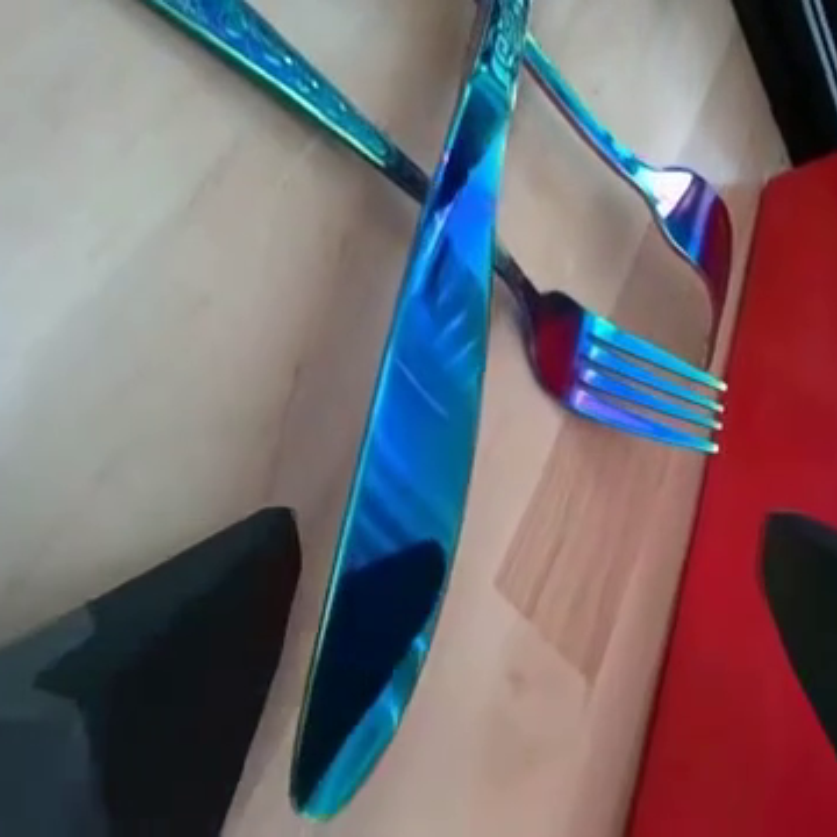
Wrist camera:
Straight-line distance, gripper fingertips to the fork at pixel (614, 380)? Approximately 5.6 cm
